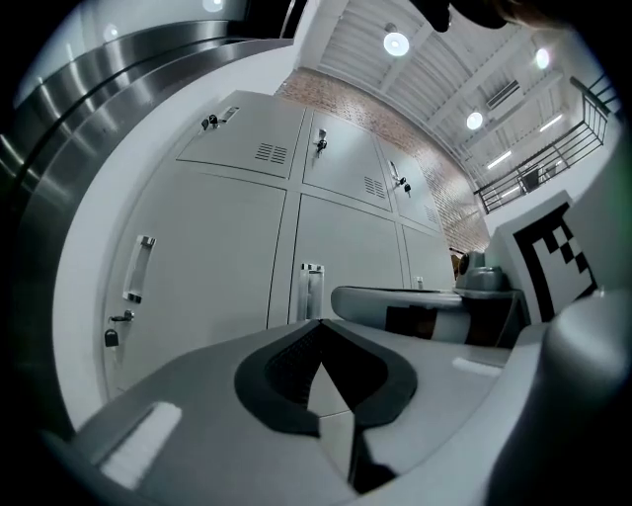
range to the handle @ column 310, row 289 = 0.241 m
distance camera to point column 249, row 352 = 0.061 m
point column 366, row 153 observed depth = 0.444 m
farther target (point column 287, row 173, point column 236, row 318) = point column 287, row 173
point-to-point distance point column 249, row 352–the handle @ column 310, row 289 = 0.182 m
